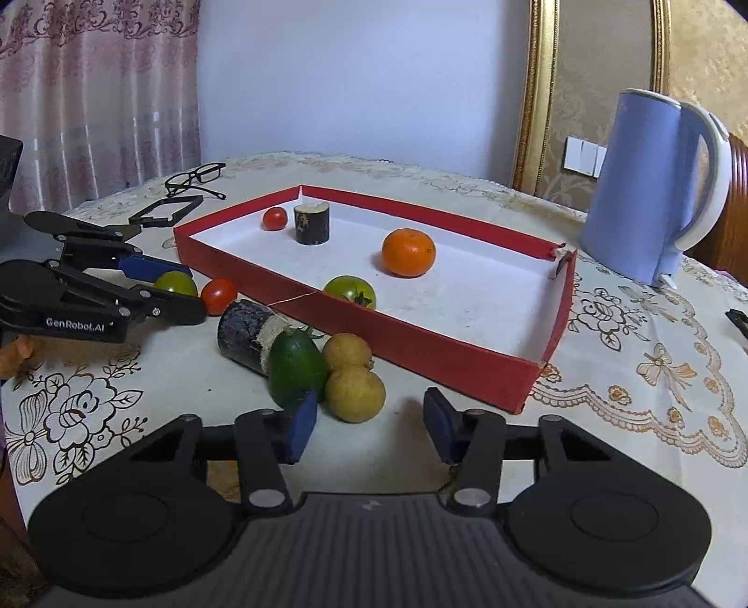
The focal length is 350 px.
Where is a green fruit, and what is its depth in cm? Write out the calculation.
Location: (297, 366)
Edges: (267, 370), (325, 361)
Size in pixels = sqrt((325 - 267)**2 + (370 - 361)**2) = 59 px
True size ~ 2.9 cm
Depth = focal length * true size / size in pixels = 350 * 2.9 / 59 = 17.2 cm
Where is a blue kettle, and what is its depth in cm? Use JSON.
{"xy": [645, 216], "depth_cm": 29.6}
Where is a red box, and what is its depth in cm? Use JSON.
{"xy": [497, 379], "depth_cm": 16.4}
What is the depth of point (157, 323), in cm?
22.0
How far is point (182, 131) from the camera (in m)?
1.169
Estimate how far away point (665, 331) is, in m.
0.238
